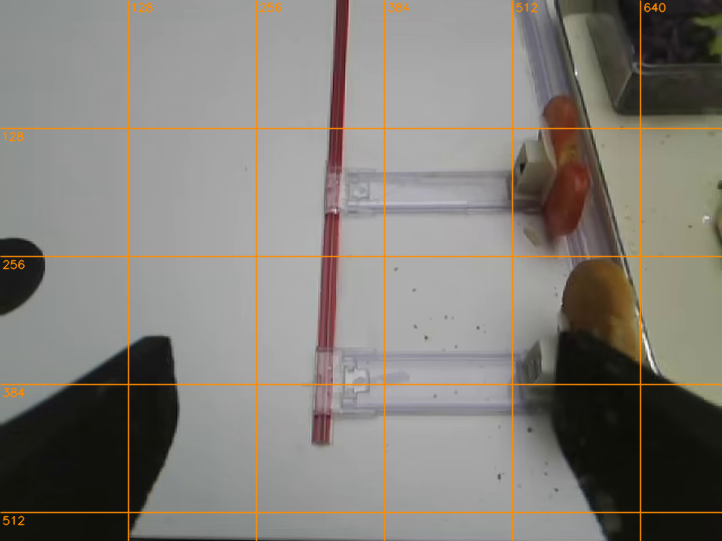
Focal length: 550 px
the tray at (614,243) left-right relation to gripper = right
